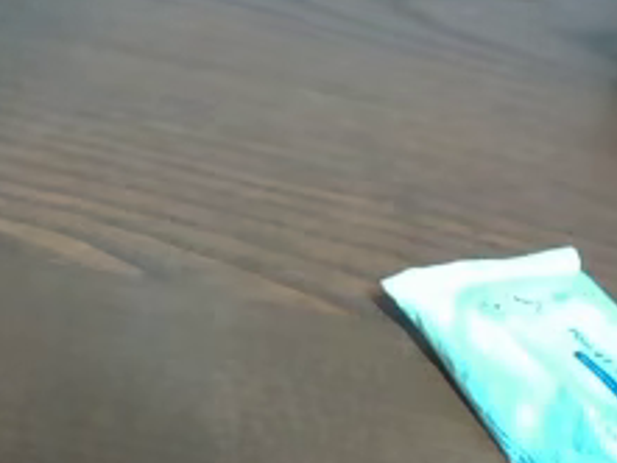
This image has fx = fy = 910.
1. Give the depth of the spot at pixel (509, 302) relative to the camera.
That's 30.6 cm.
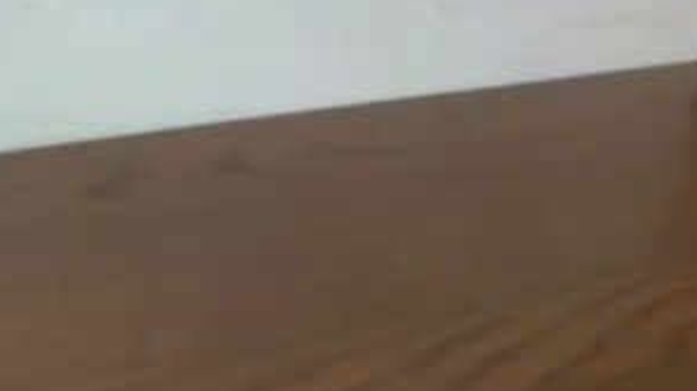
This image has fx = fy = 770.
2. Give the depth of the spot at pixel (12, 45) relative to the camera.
That's 52.4 cm.
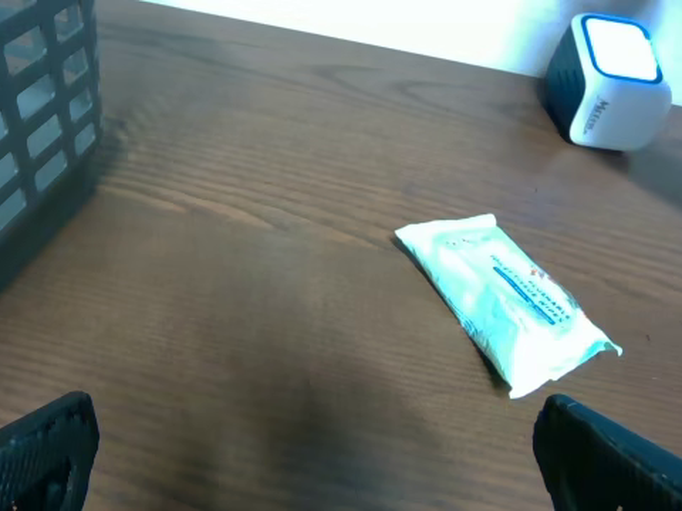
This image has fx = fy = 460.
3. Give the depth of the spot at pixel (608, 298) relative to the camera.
That's 32.8 cm.
